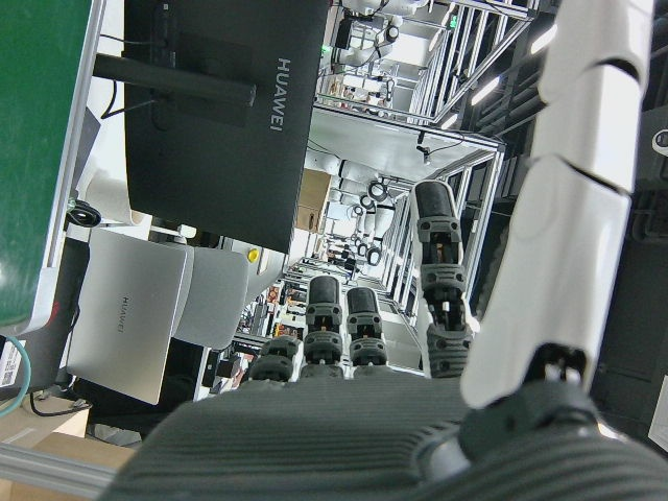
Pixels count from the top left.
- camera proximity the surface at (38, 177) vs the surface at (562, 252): the surface at (562, 252)
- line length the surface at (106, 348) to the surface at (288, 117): 619 mm
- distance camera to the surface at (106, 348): 997 mm
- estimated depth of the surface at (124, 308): 980 mm
